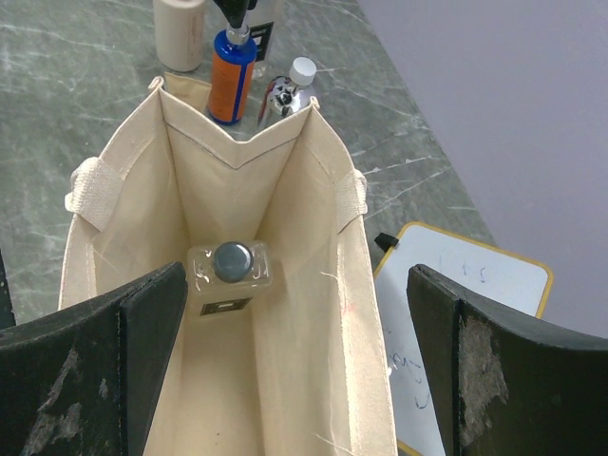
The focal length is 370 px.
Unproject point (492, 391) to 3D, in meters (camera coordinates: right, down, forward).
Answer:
(0.041, 0.038, 0.084)

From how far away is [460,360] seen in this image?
0.333 feet

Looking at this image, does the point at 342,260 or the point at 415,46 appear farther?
the point at 415,46

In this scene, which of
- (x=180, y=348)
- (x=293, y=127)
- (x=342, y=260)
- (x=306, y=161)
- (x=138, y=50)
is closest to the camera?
(x=342, y=260)

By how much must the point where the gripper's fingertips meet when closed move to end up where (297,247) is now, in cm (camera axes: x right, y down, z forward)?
(-1.0, 0.5, 21.8)

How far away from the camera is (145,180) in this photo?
27.6 centimetres

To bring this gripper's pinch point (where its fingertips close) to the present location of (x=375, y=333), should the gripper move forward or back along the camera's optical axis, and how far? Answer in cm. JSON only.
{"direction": "forward", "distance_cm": 7.9}

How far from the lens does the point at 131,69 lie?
0.576 m

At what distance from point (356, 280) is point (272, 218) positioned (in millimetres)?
169

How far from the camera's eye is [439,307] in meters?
0.117

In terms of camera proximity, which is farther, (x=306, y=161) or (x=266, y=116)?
(x=266, y=116)

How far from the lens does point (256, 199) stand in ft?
1.123

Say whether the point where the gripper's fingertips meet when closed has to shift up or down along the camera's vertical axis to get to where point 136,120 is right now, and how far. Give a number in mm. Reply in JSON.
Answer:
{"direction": "up", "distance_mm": 86}

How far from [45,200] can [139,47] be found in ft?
0.963

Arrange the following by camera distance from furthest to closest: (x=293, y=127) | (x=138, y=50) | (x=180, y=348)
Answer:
(x=138, y=50) > (x=180, y=348) > (x=293, y=127)

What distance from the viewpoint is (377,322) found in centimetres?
22.9

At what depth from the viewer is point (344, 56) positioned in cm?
73.2

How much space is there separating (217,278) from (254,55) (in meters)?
0.313

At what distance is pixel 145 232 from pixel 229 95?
30.1cm

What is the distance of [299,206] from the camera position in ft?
1.147

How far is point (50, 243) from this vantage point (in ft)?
1.476

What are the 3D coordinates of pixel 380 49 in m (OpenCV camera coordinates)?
(0.145, -0.366, 0.775)

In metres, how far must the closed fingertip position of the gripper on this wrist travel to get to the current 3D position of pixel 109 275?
0.154

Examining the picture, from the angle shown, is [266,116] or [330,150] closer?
[330,150]

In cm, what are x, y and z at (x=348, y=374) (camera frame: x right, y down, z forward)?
(2.3, 9.2, 22.9)

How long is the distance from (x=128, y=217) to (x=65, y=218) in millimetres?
272

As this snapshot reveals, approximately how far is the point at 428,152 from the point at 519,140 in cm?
15.9
